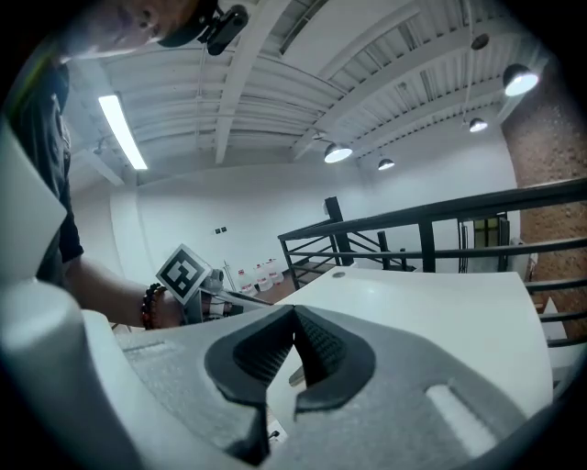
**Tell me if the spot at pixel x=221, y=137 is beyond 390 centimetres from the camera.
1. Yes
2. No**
2. No

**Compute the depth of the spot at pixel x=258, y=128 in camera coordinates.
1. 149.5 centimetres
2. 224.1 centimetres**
2. 224.1 centimetres

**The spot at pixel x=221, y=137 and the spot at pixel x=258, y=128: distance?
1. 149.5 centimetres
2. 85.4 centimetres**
2. 85.4 centimetres

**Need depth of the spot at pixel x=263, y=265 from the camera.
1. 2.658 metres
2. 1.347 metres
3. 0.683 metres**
1. 2.658 metres

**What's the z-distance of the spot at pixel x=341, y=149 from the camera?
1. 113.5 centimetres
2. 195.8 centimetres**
2. 195.8 centimetres

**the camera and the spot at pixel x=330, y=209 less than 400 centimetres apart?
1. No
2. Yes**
2. Yes

